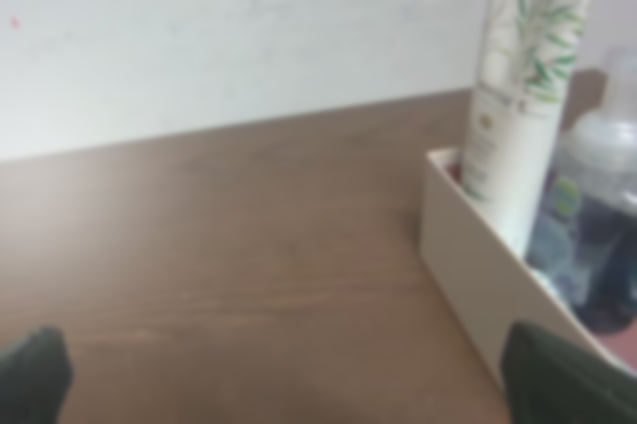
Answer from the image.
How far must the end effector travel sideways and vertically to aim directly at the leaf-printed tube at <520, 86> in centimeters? Right 12.9 centimeters, then up 1.4 centimeters
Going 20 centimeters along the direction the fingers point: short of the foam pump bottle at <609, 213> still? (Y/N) N
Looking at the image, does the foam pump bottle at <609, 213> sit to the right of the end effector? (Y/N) Y
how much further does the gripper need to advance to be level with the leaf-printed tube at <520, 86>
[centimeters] Approximately 16.6 centimeters
